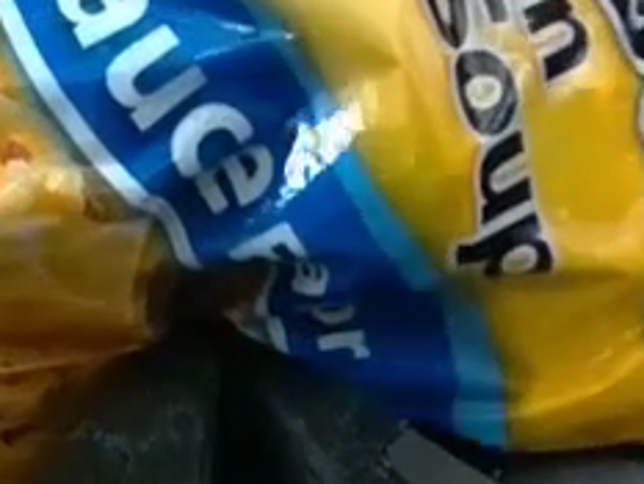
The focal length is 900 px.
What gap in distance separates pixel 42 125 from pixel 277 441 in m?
0.034

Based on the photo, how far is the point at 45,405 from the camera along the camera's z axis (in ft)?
0.274

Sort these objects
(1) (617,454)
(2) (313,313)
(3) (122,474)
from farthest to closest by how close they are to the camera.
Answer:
1. (1) (617,454)
2. (2) (313,313)
3. (3) (122,474)

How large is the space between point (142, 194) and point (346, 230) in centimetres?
1.8

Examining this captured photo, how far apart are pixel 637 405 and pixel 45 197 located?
6.3 centimetres

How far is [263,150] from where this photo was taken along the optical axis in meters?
0.079

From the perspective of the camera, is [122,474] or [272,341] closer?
[122,474]

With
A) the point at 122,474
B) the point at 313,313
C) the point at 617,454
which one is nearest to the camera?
the point at 122,474

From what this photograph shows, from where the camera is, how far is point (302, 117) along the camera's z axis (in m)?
0.080

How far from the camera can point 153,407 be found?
77 millimetres

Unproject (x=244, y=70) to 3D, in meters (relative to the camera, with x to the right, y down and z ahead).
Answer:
(-0.007, -0.015, 0.077)

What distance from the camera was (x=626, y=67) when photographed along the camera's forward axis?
3.62 inches

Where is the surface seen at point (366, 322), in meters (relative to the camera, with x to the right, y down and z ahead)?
(0.004, 0.008, 0.088)

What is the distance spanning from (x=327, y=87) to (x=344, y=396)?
1.09 inches

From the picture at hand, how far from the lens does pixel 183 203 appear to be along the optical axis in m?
0.078

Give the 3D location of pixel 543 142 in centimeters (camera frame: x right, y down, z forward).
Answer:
(2.0, -0.9, 8.8)

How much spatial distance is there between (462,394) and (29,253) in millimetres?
45

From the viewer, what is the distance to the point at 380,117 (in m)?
0.080

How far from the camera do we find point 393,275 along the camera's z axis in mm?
84

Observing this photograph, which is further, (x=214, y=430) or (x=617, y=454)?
(x=617, y=454)

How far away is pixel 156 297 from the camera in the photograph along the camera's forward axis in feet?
0.271

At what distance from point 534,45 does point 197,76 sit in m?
0.032

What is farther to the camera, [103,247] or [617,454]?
[617,454]
